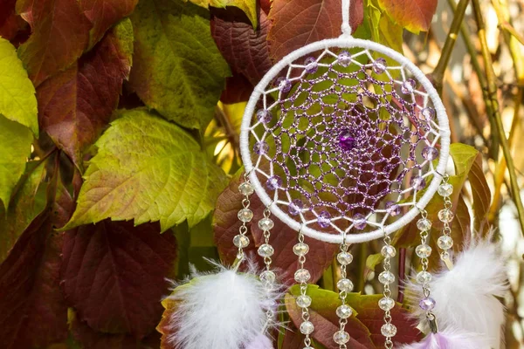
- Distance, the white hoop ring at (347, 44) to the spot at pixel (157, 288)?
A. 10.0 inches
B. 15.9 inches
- A.
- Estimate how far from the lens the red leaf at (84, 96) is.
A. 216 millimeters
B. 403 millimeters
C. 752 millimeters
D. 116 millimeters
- C.
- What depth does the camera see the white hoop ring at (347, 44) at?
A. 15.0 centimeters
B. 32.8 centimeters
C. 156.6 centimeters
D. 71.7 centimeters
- D.
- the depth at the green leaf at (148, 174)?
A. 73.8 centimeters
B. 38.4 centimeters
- A.
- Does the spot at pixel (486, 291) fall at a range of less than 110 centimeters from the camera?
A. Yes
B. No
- A.
